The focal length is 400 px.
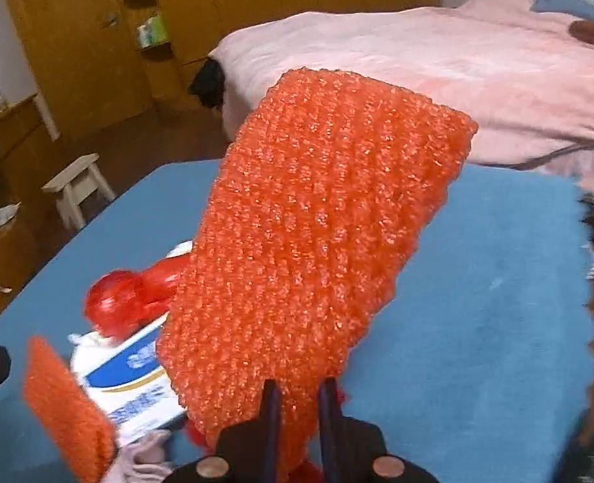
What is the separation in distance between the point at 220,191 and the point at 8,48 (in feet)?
12.421

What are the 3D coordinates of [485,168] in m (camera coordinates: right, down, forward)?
(0.214, -0.089, 0.414)

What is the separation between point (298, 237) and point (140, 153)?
2.572m

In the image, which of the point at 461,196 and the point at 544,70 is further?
the point at 544,70

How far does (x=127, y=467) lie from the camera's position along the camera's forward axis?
0.581 ft

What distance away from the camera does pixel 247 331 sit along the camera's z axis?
0.429 ft

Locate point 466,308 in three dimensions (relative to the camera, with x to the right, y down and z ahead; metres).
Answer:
(0.122, 0.045, 0.263)

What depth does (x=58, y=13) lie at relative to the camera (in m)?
2.609

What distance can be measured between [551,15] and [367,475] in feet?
7.076

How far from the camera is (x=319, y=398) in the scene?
10.5 cm

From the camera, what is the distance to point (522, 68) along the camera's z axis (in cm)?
68.5

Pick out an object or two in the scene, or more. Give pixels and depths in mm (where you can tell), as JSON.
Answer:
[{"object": "raised orange foam net", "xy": [322, 259]}, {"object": "white-and-blue box", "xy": [127, 381], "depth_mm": 207}, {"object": "blue worktop", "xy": [490, 287], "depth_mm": 274}]

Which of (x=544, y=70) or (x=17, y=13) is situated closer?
(x=544, y=70)

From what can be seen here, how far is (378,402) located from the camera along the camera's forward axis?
22.0 centimetres

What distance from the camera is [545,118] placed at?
61.3cm

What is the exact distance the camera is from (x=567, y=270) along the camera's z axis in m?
0.272

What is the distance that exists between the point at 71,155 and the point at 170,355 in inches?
139.25

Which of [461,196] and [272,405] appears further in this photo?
[461,196]
